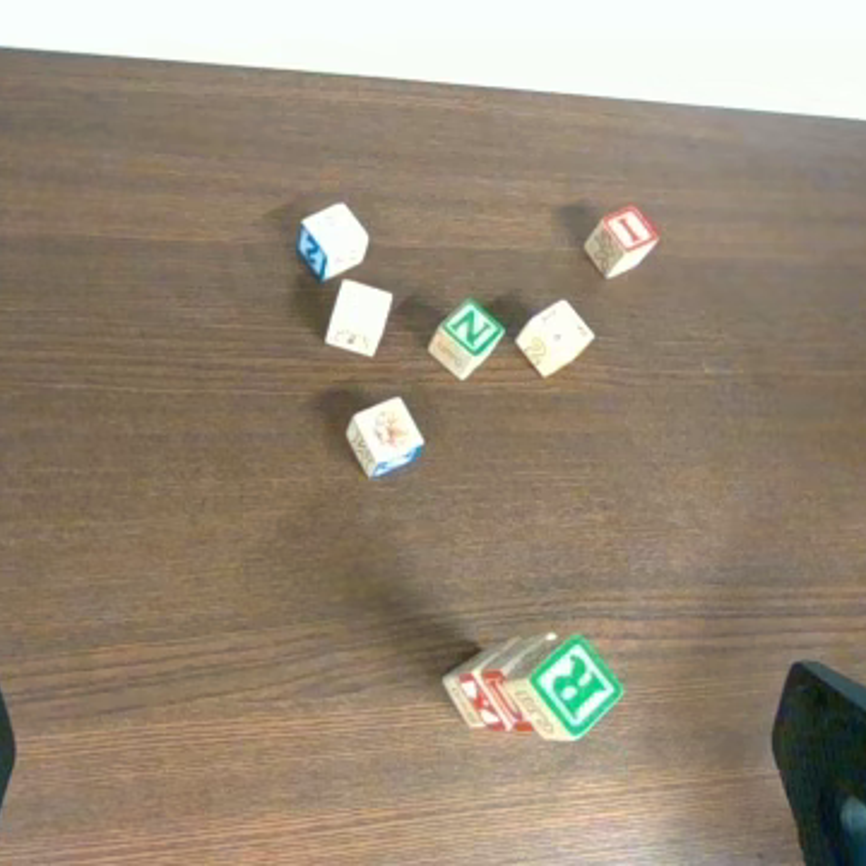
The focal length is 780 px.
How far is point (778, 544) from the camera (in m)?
0.489
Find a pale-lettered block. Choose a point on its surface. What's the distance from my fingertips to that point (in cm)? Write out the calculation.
Where the fingertips would meet: pixel (391, 711), depth ≈ 9.5 cm
Pale-lettered block: pixel (554, 337), depth ≈ 47.5 cm
Ahead = object depth - fingertip depth = 47.5 - 9.5 = 38.0 cm
Right of the fingertips ≈ 9.5 cm
Down from the fingertips ≈ -9.3 cm
Distance = √(ahead² + right² + down²) = √(38.0² + 9.5² + (-9.3)²) = 40.3 cm
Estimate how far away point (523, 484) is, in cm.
46.8
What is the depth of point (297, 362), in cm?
46.7
